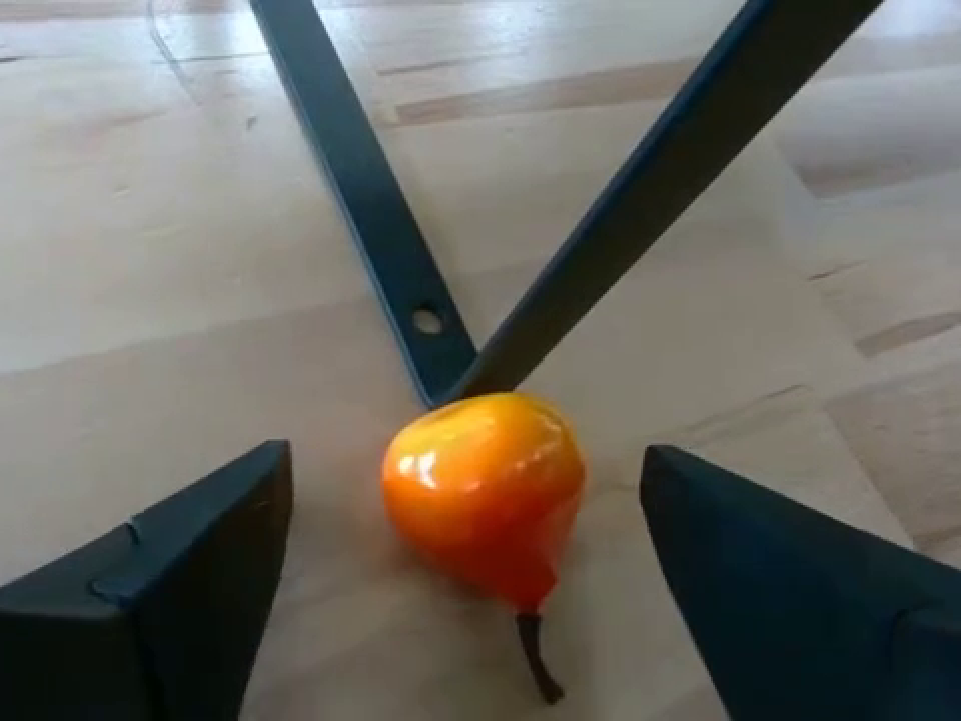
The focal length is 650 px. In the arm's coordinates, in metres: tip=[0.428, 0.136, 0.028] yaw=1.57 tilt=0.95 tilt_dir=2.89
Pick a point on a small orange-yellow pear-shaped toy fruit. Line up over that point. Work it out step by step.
Small orange-yellow pear-shaped toy fruit: pixel (483, 463)
Where the gripper would land: (464, 479)
Error right in the picture ~ -0.004 m
Error up in the picture ~ -0.004 m
Picture right, in the arm's axes = (cos(yaw), sin(yaw)) = (cos(1.57), sin(1.57)) = (0.001, 1.000)
Picture up, in the arm's axes = (-sin(yaw), cos(yaw)) = (-1.000, 0.001)
Move = error right * picture right + error up * picture up = -0.004 * (0.001, 1.000) + (-0.004) * (-1.000, 0.001) = (0.004, -0.004) m
Goal = tip + move = (0.428, 0.136) + (0.004, -0.004) = (0.432, 0.132) m
Length of the move = sqrt(0.004**2 + (-0.004)**2) = 0.006 m
Lined up before moving (within 0.02 m)? 0.006 < 0.02, so yes
